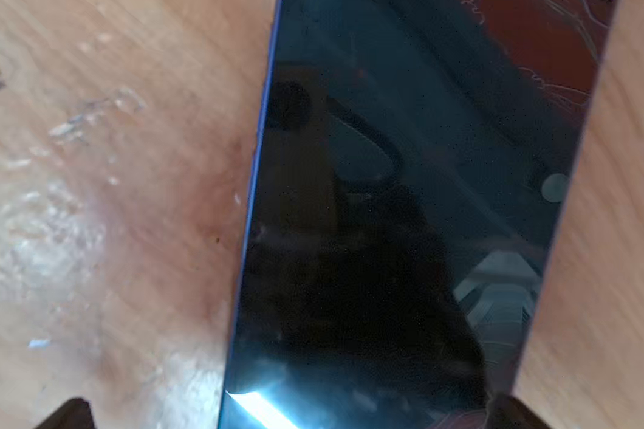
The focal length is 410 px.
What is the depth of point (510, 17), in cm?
9.2
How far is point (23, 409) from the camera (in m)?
0.105
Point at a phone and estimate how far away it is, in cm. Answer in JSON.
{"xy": [448, 0], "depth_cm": 9.1}
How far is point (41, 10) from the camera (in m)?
0.091
